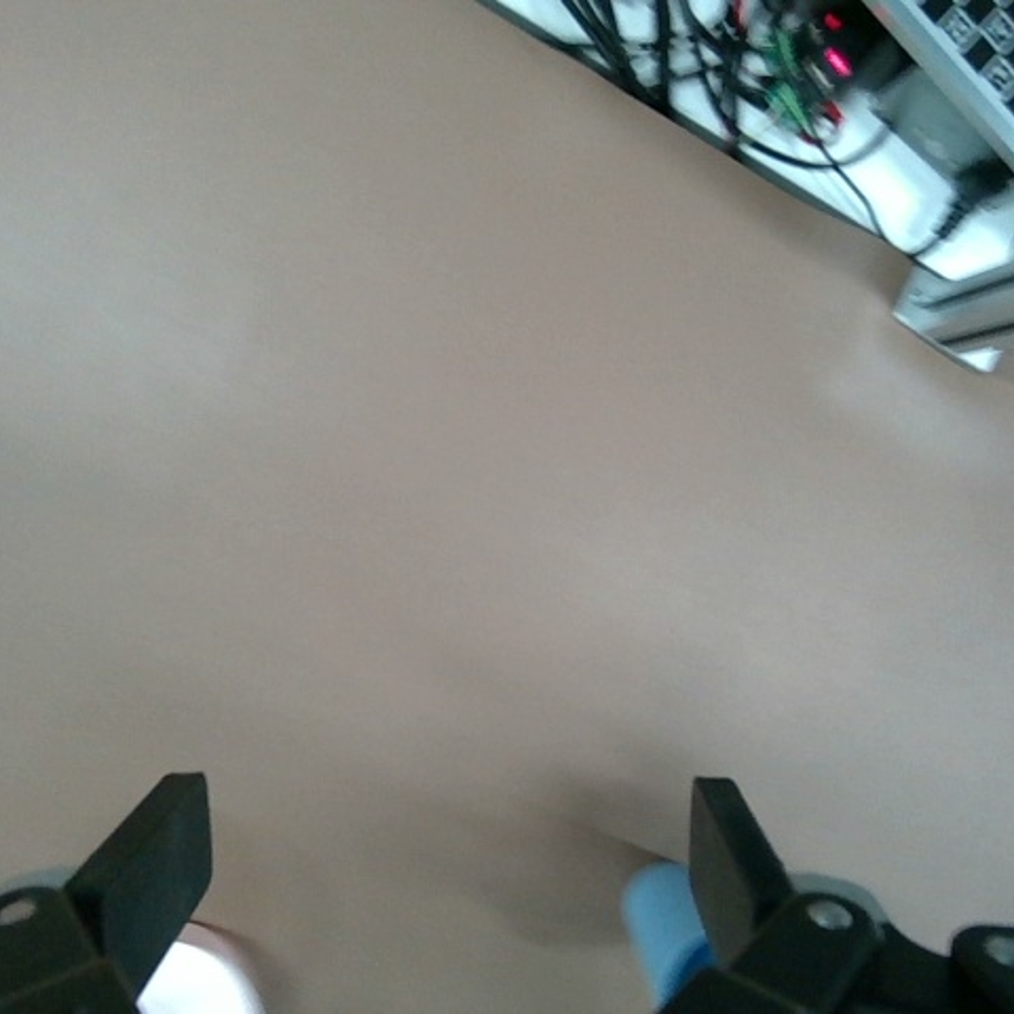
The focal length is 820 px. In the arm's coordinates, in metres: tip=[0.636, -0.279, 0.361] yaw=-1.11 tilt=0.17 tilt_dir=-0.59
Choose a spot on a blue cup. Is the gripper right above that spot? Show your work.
Blue cup: at (662, 934)
Going straight down, the gripper lands at: (402, 615)
Gap right in the image ≈ 0.141 m
Gap up in the image ≈ -0.179 m
Image right, in the arm's axes = (cos(yaw), sin(yaw)) = (cos(-1.11), sin(-1.11)) = (0.445, -0.896)
Image up, in the arm's axes = (-sin(yaw), cos(yaw)) = (0.896, 0.445)
Move = gap right * image right + gap up * image up = 0.141 * (0.445, -0.896) + (-0.179) * (0.896, 0.445) = (-0.098, -0.206) m
Goal = tip + move = (0.636, -0.279) + (-0.098, -0.206) = (0.538, -0.485) m
Distance to move = sqrt((-0.098)^2 + (-0.206)^2) = 0.228 m
Lined up (within 0.02 m)? 0.228 >= 0.02, so no
